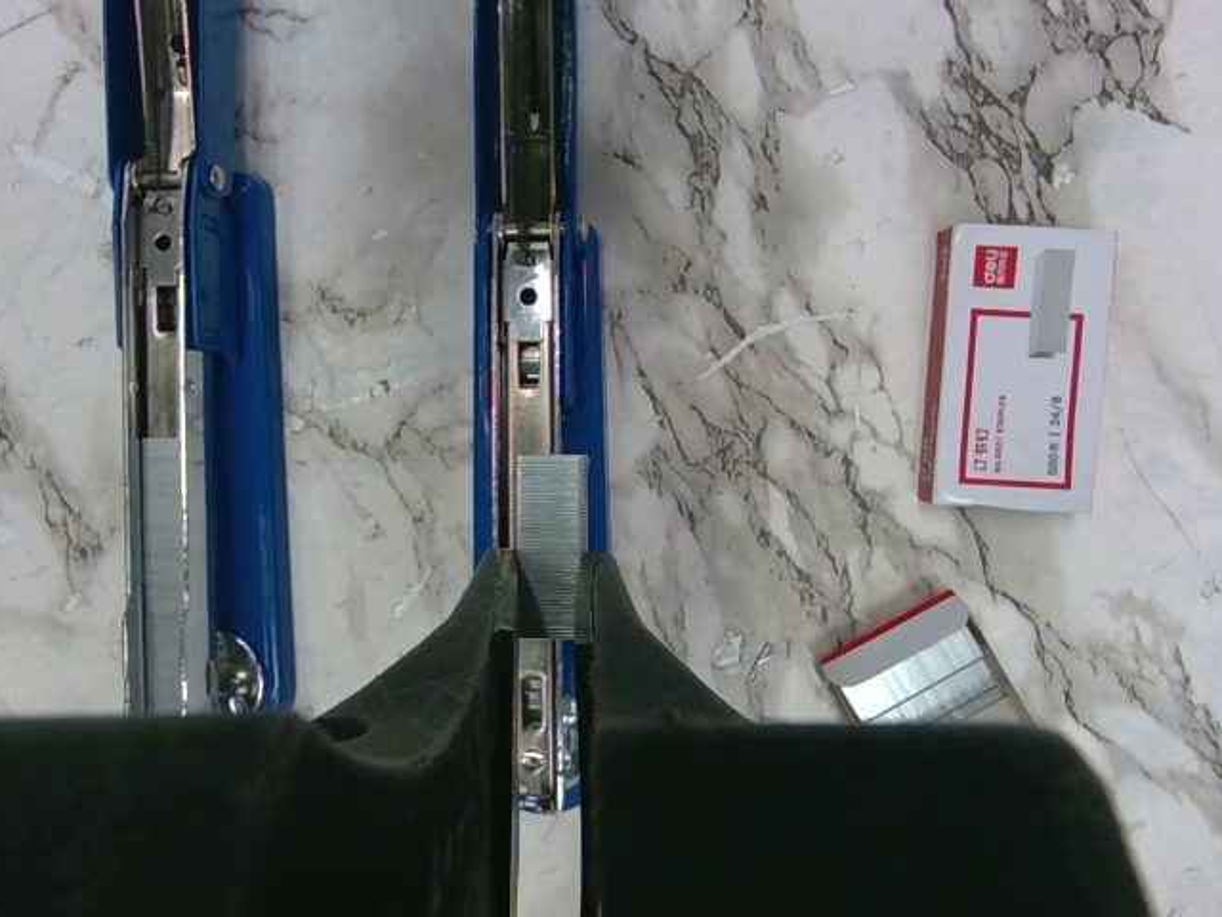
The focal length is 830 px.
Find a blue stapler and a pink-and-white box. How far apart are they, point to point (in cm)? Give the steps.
Blue stapler: pixel (195, 224), depth ≈ 19.3 cm
Pink-and-white box: pixel (1022, 276), depth ≈ 19.8 cm
Difference across the image ≈ 19.7 cm
Depth difference = 19.8 - 19.3 = 0.5 cm
Straight-line distance = √(difference across the image² + depth difference²) = √(19.7² + 0.5²) = 19.7 cm
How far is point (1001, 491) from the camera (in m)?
0.201
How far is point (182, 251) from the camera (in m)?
0.192
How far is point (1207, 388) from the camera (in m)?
0.207
